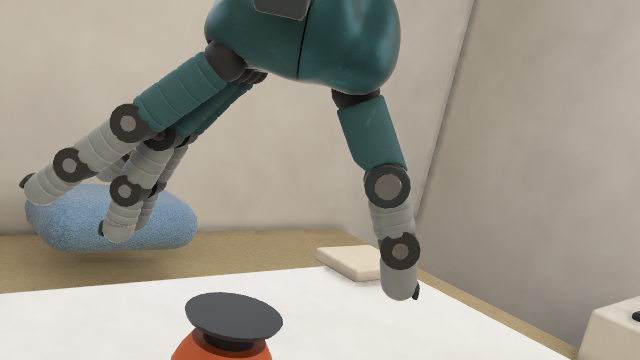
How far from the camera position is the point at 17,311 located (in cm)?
63.9

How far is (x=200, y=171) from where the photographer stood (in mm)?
1984

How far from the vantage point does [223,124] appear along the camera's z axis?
1993 mm

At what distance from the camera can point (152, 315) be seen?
70.3 centimetres

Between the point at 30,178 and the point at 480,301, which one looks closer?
the point at 30,178

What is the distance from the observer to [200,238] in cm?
197.2

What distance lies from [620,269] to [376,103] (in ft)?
7.591

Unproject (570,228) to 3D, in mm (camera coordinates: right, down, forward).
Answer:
(1091, 211, 2355)

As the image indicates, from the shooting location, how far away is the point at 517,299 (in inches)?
99.02

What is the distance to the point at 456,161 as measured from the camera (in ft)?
9.149

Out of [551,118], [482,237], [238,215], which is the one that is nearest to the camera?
[238,215]

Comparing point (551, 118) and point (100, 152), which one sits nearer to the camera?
point (100, 152)

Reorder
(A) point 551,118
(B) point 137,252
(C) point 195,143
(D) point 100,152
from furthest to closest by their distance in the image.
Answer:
(A) point 551,118
(C) point 195,143
(B) point 137,252
(D) point 100,152

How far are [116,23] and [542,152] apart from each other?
1858 millimetres

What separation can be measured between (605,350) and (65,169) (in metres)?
1.740

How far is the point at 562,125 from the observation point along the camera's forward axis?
2.402m

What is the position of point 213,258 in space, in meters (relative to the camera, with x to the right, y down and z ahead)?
(-0.355, 0.262, 1.804)

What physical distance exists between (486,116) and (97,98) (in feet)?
5.959

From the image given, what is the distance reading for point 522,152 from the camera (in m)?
2.531

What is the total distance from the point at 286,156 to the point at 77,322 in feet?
5.305

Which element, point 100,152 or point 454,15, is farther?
point 454,15

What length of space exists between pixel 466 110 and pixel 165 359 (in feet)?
7.888

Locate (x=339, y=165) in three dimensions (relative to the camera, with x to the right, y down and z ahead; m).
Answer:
(0.088, -0.066, 2.452)
